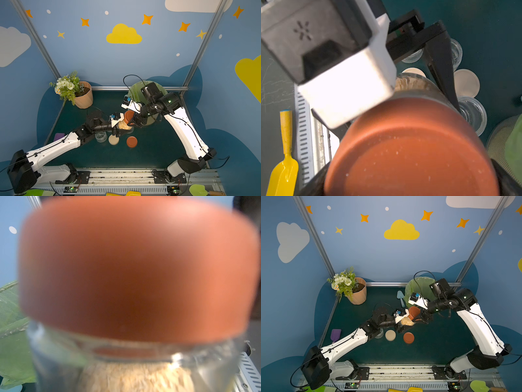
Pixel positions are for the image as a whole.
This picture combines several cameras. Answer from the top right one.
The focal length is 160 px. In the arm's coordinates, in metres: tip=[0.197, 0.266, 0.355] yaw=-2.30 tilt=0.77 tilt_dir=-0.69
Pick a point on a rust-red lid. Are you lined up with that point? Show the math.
Rust-red lid: pixel (411, 169)
Going straight down, the gripper lands at: (406, 171)
Gap right in the image ≈ 0.004 m
Gap up in the image ≈ 0.006 m
Image right, in the arm's axes = (cos(yaw), sin(yaw)) = (cos(-2.30), sin(-2.30)) = (-0.666, -0.746)
Image up, in the arm's axes = (-sin(yaw), cos(yaw)) = (0.746, -0.666)
Move = gap right × image right + gap up × image up = 0.004 × (-0.666, -0.746) + 0.006 × (0.746, -0.666) = (0.002, -0.007) m
Goal = tip + move = (0.197, 0.266) + (0.002, -0.007) = (0.199, 0.259) m
Length of the move = √(0.002² + (-0.007)²) = 0.007 m
Lined up (within 0.02 m)? 0.007 < 0.02, so yes
